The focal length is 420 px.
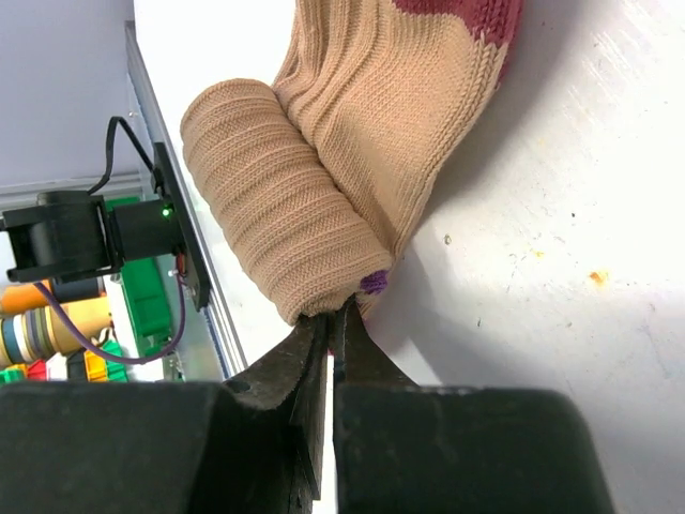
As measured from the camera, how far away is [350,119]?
124mm

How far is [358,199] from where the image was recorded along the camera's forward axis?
0.134m

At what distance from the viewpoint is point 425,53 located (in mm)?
99

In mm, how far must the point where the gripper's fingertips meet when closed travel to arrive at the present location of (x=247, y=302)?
186

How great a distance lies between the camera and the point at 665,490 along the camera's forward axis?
0.080 meters

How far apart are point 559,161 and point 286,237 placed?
7.6 cm

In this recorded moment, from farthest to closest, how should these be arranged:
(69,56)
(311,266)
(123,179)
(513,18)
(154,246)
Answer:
(123,179) > (69,56) > (154,246) > (311,266) > (513,18)

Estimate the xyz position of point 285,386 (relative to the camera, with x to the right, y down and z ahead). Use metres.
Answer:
(-0.012, 0.023, 0.073)

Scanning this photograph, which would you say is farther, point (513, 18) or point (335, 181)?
point (335, 181)

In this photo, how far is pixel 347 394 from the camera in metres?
0.034

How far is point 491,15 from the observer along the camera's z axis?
0.080 metres

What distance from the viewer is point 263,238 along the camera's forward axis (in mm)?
130

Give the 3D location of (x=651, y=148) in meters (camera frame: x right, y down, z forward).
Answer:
(0.051, -0.018, 0.070)

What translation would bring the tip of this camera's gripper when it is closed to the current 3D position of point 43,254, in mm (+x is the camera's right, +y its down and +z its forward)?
(-277, -19, 232)

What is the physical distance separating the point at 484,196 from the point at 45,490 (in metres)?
0.096

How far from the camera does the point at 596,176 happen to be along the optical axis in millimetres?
79

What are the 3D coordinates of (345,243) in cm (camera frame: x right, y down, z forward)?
(-0.2, -0.3, 12.6)

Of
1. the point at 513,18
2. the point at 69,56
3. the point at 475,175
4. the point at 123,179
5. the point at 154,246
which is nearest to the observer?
the point at 513,18

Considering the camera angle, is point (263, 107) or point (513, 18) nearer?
point (513, 18)

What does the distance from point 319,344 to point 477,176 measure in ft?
0.184

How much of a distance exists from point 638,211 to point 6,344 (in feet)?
7.701

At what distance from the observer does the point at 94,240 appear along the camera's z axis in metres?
0.407

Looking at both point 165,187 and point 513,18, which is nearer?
point 513,18

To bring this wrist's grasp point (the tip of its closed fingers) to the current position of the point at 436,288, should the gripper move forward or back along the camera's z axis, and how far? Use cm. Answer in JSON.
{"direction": "back", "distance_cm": 2.3}

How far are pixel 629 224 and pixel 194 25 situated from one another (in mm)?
304

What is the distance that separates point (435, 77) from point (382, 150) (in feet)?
0.083

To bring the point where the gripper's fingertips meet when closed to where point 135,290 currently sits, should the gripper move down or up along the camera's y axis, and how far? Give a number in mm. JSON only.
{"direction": "down", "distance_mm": 48}
